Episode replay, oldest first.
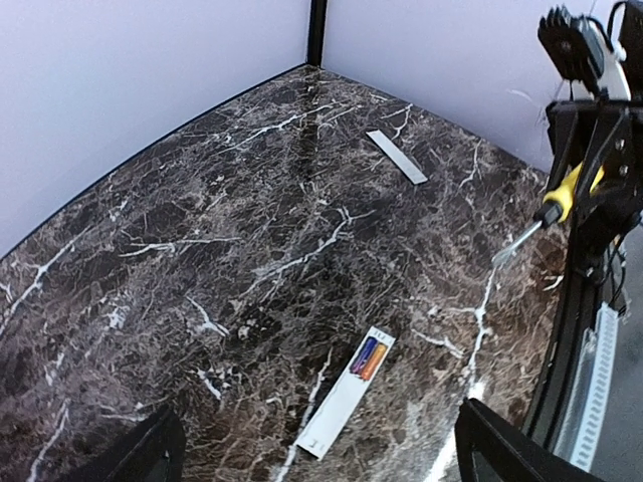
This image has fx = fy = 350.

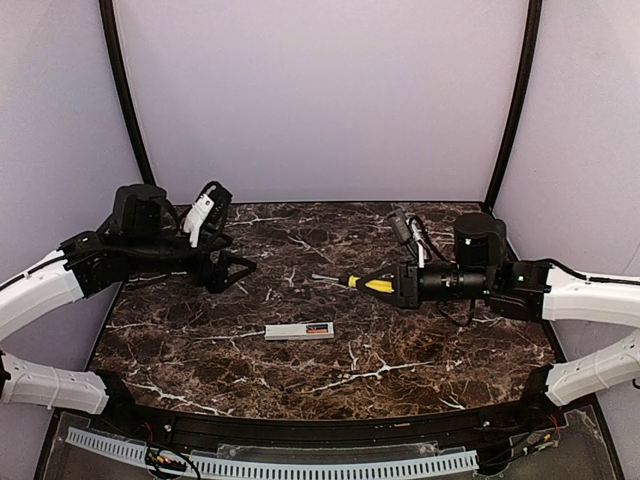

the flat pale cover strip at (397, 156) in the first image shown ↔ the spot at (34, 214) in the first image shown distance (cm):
63.2
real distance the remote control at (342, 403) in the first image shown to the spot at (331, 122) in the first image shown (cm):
50.2
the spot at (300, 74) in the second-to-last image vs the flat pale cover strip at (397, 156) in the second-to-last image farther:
spot at (300, 74) in the second-to-last image
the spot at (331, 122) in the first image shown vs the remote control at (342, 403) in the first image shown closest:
remote control at (342, 403) in the first image shown
